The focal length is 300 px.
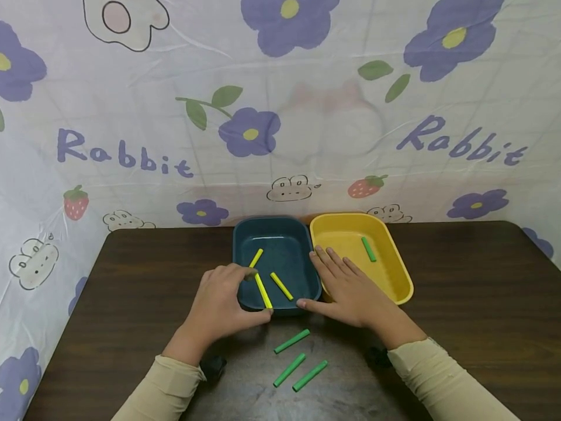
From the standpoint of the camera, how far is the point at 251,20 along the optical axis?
15.17 inches

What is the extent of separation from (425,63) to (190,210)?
52.8 cm

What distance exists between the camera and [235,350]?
1.753 ft

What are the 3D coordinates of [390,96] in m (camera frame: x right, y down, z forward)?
(0.166, -0.193, 0.487)

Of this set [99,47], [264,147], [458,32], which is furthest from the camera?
[264,147]

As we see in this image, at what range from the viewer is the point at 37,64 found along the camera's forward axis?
40.4 cm

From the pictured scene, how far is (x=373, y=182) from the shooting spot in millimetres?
655

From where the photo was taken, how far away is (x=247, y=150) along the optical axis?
546 mm

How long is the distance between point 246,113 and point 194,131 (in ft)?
0.323

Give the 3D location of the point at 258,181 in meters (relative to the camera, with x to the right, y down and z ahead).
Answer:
(-0.045, -0.065, 0.612)

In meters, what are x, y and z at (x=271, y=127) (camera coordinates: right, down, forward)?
(-0.016, -0.154, 0.511)

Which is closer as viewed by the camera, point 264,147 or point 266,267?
point 264,147

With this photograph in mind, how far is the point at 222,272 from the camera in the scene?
19.88 inches

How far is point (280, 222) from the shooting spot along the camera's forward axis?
76.4 cm

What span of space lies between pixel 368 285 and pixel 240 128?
37.1 cm

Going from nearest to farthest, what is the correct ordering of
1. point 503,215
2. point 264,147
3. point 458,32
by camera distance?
point 458,32, point 264,147, point 503,215

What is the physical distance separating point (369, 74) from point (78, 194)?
60.5 cm

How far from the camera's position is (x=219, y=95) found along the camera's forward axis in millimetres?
462

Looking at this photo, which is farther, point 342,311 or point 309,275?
point 309,275

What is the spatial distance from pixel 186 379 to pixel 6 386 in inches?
10.87

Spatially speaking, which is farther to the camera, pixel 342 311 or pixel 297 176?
pixel 297 176

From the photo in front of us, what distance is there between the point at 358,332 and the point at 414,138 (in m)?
0.396

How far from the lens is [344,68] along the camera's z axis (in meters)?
0.447
